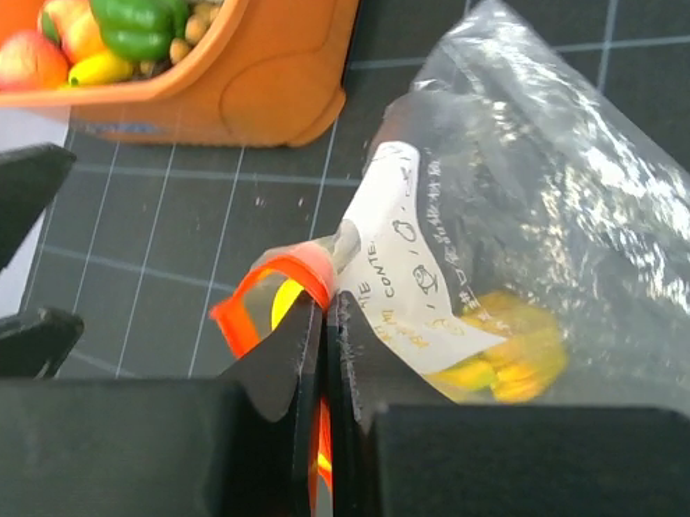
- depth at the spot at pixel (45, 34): 52.8 cm.
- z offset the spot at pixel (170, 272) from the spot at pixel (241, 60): 19.2 cm.
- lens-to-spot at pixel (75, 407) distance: 3.4 cm.
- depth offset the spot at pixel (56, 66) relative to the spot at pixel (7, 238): 29.9 cm.
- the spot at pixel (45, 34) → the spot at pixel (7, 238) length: 40.2 cm.
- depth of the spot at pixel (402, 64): 45.4 cm.
